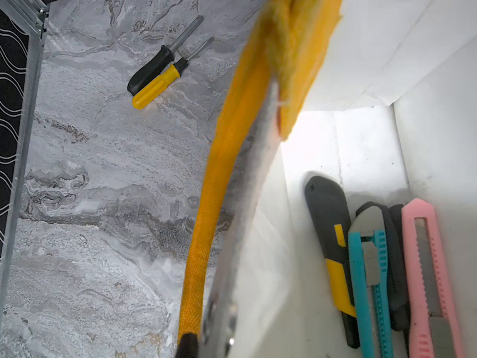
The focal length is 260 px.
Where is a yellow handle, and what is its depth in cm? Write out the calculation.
Pixel: (157, 86)
Edges: (133, 106), (177, 69)
Size in the image = sqrt((177 - 133)^2 + (106 - 69)^2) = 57 px
True size ≈ 7.5 cm
Distance from the camera = focal length * true size / size in the image = 260 * 7.5 / 57 = 34.2 cm
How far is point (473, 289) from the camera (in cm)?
20.5
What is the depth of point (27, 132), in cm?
42.4
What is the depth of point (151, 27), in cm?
39.2
